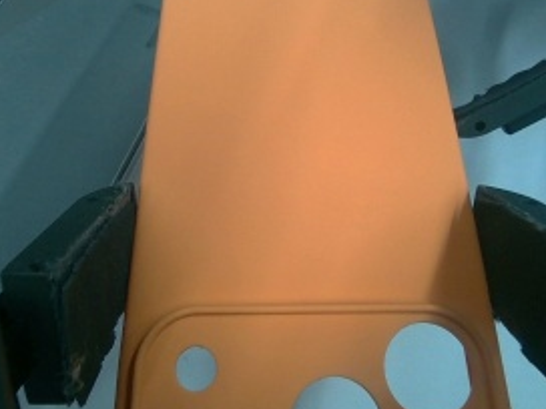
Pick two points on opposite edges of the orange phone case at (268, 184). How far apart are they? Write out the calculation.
Real size ≈ 6.6 cm
Endpoints: (141, 184), (466, 184)
Size in the image = 466 - 141 = 325 px
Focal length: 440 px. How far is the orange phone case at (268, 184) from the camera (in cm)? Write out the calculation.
Distance = focal length · real size / size in the image = 440 · 6.6 / 325 = 8.9 cm
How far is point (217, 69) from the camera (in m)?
0.10
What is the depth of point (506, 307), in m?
0.08
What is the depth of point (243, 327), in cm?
7.6
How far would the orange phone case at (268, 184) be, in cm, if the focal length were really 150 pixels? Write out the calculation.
Distance = focal length · real size / size in the image = 150 · 6.6 / 325 = 3.0 cm
